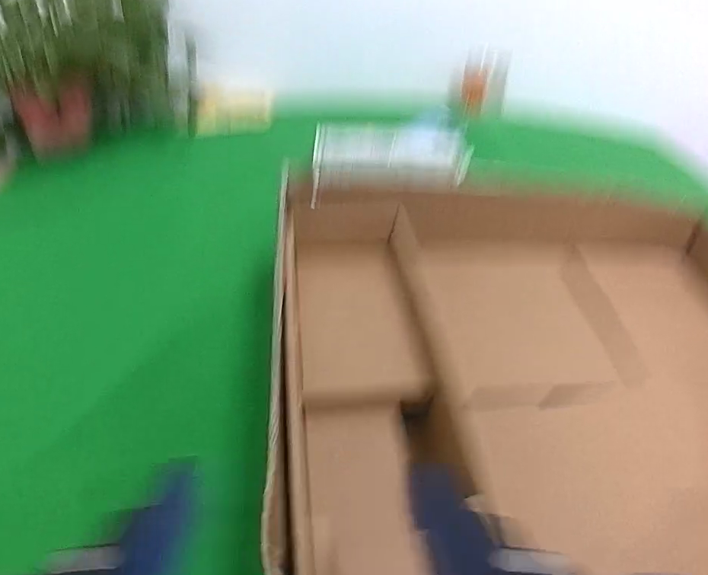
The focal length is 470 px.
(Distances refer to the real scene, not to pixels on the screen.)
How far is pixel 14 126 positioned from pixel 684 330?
1.017 meters

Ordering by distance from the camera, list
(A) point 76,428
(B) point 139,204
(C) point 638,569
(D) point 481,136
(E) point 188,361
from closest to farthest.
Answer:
(C) point 638,569, (A) point 76,428, (E) point 188,361, (B) point 139,204, (D) point 481,136

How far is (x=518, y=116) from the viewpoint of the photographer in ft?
2.951

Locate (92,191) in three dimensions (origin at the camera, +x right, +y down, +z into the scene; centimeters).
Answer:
(-35.0, -14.0, 56.0)

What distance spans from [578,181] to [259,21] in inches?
24.10

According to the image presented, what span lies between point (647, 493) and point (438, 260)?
0.813ft

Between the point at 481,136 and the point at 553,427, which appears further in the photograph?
the point at 481,136

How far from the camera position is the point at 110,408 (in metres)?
0.276

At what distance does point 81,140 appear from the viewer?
70.0 cm

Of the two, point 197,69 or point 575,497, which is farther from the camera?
point 197,69

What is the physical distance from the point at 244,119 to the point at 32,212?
40.2 centimetres

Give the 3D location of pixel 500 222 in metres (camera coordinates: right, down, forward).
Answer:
(0.129, -0.059, 0.398)

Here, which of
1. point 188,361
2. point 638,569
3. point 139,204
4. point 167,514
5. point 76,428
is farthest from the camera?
point 139,204

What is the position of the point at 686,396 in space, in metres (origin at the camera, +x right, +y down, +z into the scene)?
(0.259, 0.073, 0.289)

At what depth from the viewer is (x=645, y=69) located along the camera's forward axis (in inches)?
32.89

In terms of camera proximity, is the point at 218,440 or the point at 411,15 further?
the point at 411,15

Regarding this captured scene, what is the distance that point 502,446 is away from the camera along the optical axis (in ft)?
0.837

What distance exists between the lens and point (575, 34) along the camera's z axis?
79.7 centimetres

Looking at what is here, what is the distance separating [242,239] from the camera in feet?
1.477

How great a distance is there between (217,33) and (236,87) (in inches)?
4.62

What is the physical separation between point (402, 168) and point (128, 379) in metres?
0.384

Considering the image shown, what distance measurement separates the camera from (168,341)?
329 millimetres

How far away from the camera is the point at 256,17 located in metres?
0.753
